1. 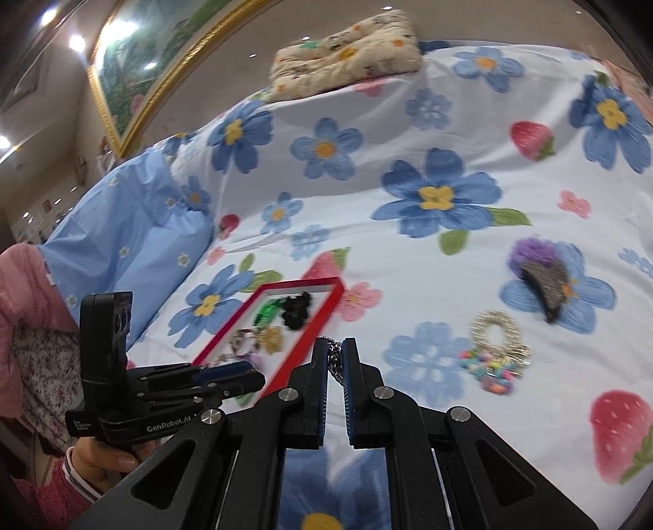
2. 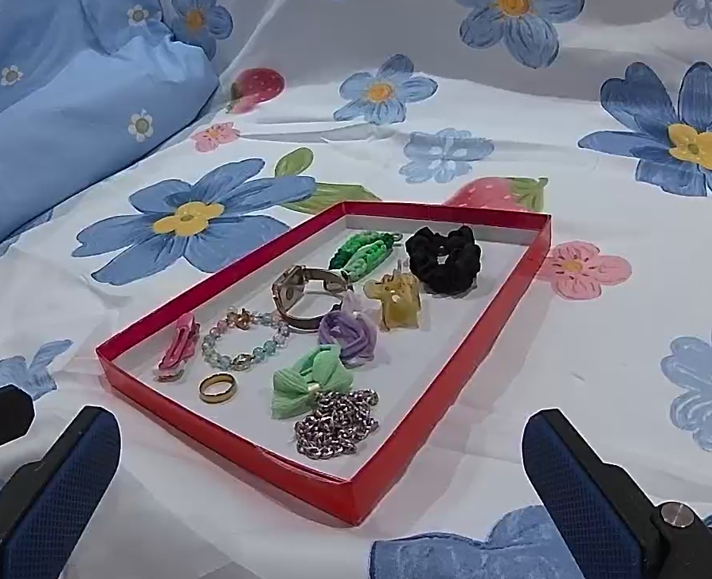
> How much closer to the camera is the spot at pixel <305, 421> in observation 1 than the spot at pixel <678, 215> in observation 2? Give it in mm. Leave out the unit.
295
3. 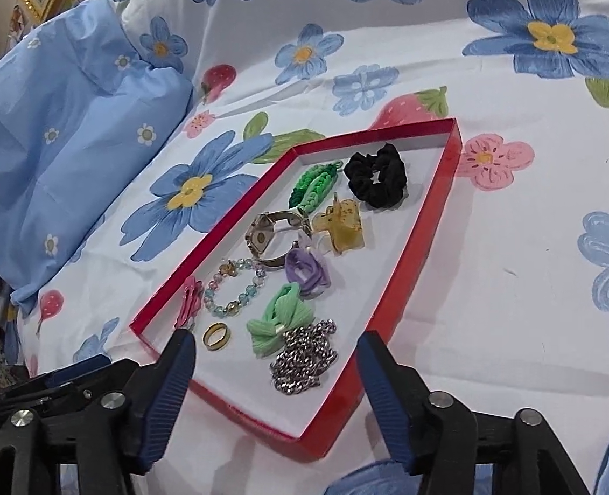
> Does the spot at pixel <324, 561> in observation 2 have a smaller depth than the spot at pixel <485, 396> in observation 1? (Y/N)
Y
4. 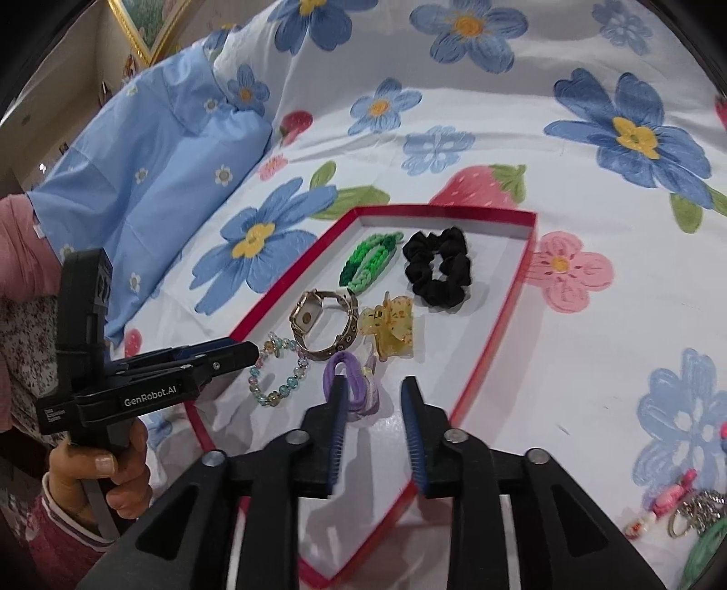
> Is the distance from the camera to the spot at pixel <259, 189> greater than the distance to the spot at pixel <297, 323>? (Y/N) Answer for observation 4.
Y
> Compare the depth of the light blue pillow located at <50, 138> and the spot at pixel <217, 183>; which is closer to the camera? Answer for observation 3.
spot at pixel <217, 183>
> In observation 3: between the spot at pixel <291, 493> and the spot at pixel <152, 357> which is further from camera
spot at pixel <152, 357>
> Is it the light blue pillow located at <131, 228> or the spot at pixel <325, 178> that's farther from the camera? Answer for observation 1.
light blue pillow located at <131, 228>
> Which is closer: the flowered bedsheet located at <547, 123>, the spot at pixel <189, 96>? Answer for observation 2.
flowered bedsheet located at <547, 123>
